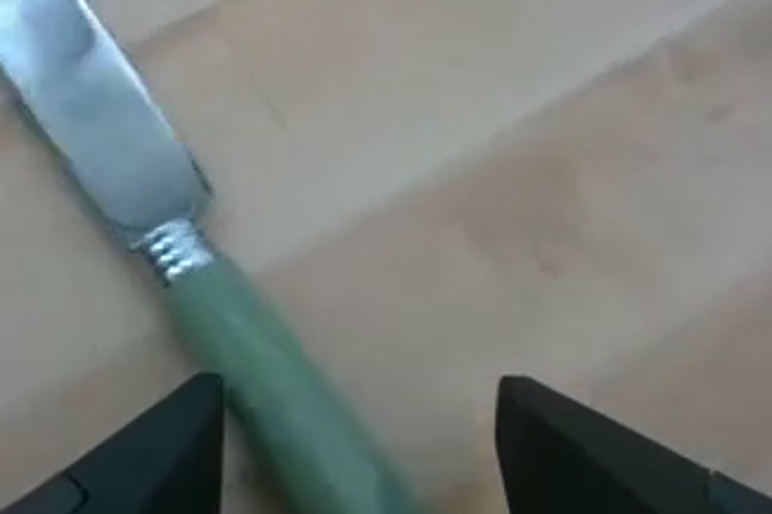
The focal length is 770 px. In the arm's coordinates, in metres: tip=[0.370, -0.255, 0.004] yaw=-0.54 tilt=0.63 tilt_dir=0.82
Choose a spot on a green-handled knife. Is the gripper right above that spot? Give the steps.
Green-handled knife: at (242, 347)
Where the gripper would land: (354, 410)
Offset right in the picture ~ -0.017 m
Offset up in the picture ~ 0.009 m
Picture right, in the arm's axes = (cos(yaw), sin(yaw)) = (cos(-0.54), sin(-0.54)) = (0.858, -0.514)
Picture up, in the arm's axes = (-sin(yaw), cos(yaw)) = (0.514, 0.858)
Move = offset right * picture right + offset up * picture up = -0.017 * (0.858, -0.514) + 0.009 * (0.514, 0.858) = (-0.010, 0.016) m
Goal = tip + move = (0.370, -0.255) + (-0.010, 0.016) = (0.360, -0.239) m
Length of the move = sqrt((-0.010)**2 + 0.016**2) = 0.019 m
Lined up (within 0.02 m)? 0.019 < 0.02, so yes
